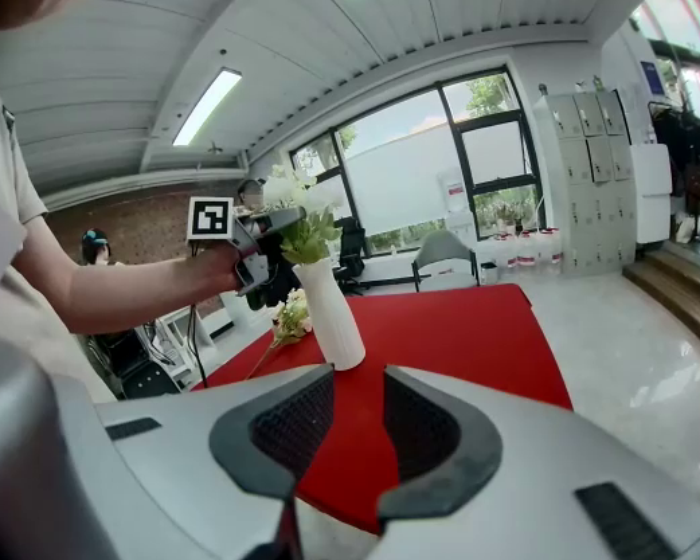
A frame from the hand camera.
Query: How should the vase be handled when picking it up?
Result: Grip it gently and keep it upright
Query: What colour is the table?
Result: Red
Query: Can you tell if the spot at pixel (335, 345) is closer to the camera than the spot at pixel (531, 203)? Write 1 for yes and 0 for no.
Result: 1
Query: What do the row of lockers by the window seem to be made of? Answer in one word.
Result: Metal
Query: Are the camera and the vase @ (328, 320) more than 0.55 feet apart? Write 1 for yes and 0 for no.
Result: 1
